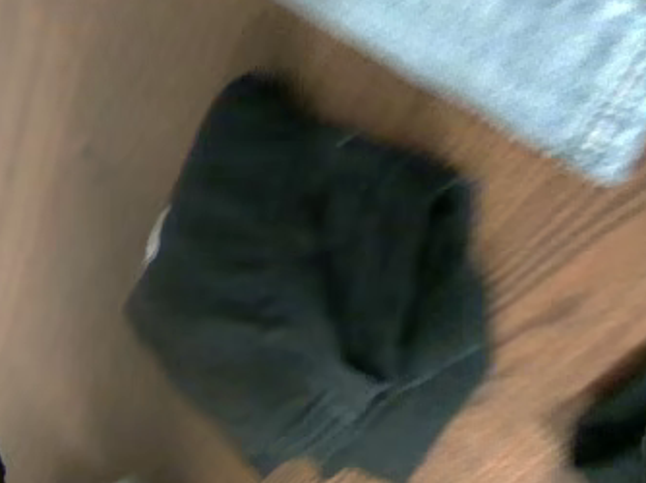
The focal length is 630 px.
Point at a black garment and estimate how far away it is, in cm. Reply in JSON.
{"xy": [306, 306], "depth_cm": 24.2}
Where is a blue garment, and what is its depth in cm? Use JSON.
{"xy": [571, 2], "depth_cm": 16.1}
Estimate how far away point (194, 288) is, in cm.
28.1
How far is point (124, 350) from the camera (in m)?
0.380
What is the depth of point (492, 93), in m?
0.186
